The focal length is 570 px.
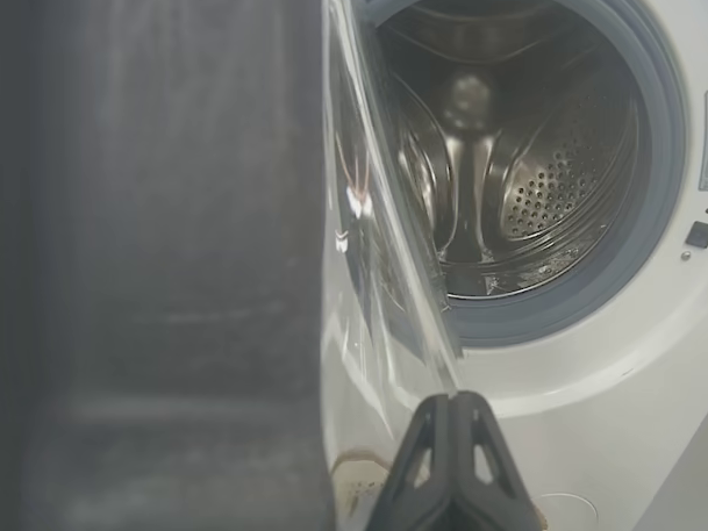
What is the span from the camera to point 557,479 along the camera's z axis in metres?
0.567

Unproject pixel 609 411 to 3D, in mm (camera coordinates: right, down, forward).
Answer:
(248, 144, 520)

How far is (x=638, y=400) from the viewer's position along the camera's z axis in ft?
1.660

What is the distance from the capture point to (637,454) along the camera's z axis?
52.4 cm

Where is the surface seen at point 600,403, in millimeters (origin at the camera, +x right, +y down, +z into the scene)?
(239, 136, 522)

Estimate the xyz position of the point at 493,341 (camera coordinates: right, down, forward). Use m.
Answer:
(0.131, 0.072, 0.528)

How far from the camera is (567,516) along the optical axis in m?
0.585

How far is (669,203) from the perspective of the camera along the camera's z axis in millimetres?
427

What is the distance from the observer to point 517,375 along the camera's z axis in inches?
21.24

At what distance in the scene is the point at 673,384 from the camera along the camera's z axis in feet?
1.598

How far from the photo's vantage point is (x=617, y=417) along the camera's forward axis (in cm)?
51.7

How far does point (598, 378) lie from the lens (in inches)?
20.34
